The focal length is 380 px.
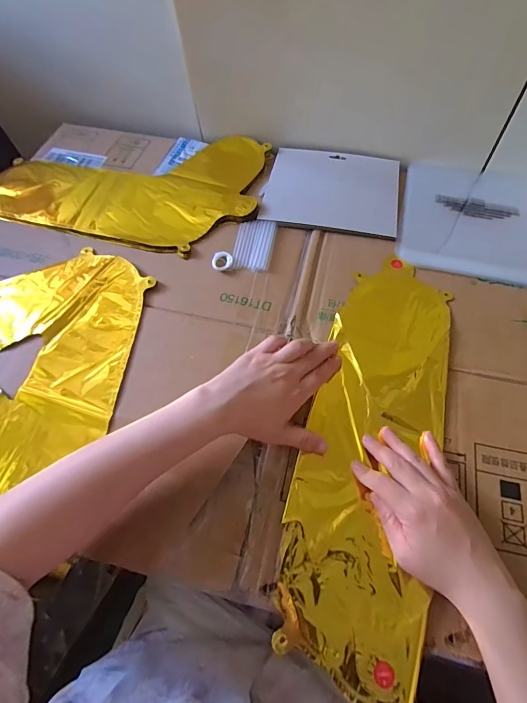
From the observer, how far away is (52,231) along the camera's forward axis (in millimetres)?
540

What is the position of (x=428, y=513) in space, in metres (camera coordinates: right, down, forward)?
(0.136, 0.130, 0.321)

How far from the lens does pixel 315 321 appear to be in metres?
0.453

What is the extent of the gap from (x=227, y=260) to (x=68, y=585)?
70.5cm

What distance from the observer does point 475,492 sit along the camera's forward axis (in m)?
0.367

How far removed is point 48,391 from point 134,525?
16.9 cm

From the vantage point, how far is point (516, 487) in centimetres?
36.6

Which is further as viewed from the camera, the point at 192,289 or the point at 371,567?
the point at 192,289

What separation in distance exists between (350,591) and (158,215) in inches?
19.24

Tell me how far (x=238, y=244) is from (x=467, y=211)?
1.101ft

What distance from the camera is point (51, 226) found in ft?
1.810

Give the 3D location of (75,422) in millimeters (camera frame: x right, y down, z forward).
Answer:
(-189, 68, 417)

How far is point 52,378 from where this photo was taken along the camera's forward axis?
441 millimetres

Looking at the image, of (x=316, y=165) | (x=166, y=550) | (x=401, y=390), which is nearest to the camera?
(x=166, y=550)

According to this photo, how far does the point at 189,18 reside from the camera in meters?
0.466

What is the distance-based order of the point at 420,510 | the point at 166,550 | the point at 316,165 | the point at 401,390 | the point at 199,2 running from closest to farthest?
the point at 420,510, the point at 166,550, the point at 401,390, the point at 199,2, the point at 316,165

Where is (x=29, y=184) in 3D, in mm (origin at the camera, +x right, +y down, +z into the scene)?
(-356, -259, 592)

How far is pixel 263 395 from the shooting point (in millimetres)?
361

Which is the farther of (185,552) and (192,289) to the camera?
(192,289)

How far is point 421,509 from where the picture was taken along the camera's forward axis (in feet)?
1.057

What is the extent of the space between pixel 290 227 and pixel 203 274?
138mm

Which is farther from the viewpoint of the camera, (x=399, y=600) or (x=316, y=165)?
(x=316, y=165)

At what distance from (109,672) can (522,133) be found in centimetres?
83.2
